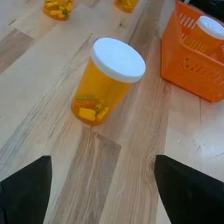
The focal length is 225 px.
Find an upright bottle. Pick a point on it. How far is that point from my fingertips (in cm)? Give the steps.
Where the fingertips would meet: at (106, 166), depth ~ 11.0 cm
Upright bottle: at (106, 83), depth ~ 17.1 cm
Forward = object depth - fingertip depth = 17.1 - 11.0 = 6.1 cm
Right of the fingertips ~ 0.6 cm
Down from the fingertips ~ -5.2 cm
Distance = sqrt(forward**2 + right**2 + down**2) = sqrt(6.1**2 + 0.6**2 + (-5.2)**2) = 8.0 cm
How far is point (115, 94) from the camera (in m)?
0.181
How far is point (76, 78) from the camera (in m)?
0.246
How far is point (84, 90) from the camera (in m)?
0.192
